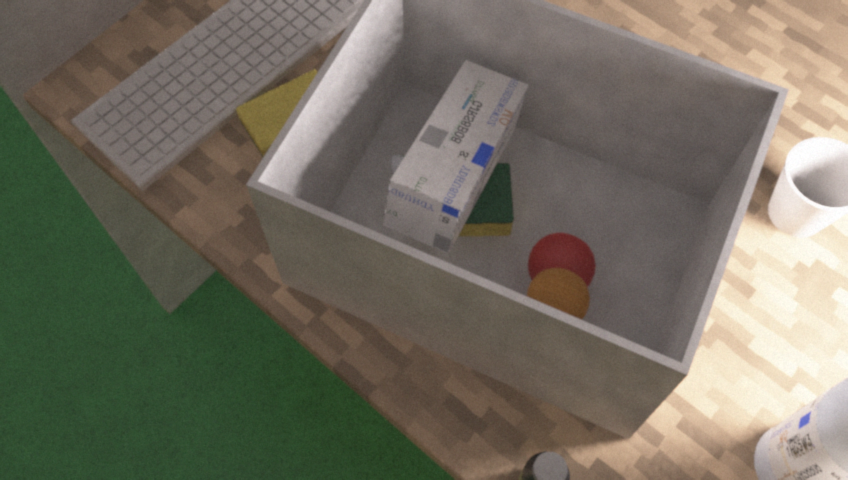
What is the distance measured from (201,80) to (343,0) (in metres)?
0.206

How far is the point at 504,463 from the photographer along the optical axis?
2.896 feet

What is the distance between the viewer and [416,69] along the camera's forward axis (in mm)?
1040

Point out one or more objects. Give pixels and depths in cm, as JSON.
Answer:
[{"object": "box", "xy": [453, 156], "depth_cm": 86.4}, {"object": "cup", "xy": [816, 182], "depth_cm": 99.2}]

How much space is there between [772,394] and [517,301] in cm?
35.9

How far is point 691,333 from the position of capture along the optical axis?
0.715 meters

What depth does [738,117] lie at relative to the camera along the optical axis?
2.833 ft

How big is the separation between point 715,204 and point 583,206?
0.470 ft

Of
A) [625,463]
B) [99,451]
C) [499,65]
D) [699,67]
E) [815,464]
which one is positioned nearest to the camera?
[815,464]

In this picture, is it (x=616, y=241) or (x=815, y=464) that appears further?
(x=616, y=241)

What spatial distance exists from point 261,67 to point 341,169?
0.192 metres

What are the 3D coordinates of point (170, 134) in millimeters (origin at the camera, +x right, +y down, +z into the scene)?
(-296, -123, 1033)

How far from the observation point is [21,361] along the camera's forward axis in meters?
1.681

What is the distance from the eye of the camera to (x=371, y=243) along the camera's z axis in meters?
0.755

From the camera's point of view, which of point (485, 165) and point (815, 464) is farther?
point (485, 165)

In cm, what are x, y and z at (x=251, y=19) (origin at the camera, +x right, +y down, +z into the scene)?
(-21.5, -27.5, 110.4)

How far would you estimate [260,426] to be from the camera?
1628 millimetres

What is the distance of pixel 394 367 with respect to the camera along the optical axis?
0.926 meters
